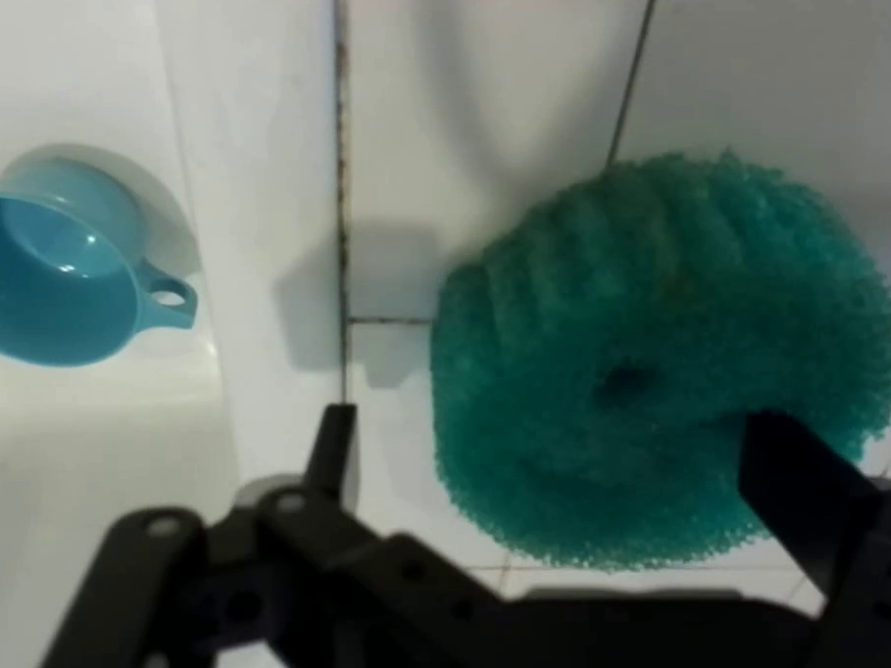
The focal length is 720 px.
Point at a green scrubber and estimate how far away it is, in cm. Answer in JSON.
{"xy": [670, 327], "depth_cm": 12.6}
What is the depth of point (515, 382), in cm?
13.4
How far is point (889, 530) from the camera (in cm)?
10.4
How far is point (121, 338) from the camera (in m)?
0.344
